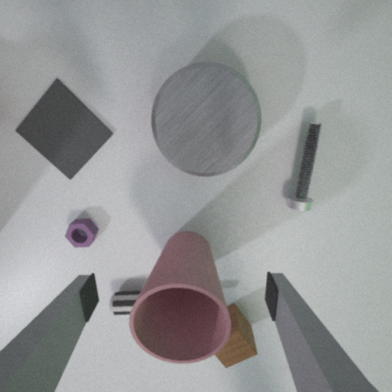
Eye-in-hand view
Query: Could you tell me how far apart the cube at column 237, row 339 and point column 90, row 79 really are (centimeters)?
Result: 28.0
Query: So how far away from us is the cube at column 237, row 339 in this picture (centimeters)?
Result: 25.4
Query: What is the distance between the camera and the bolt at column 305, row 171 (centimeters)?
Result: 22.0
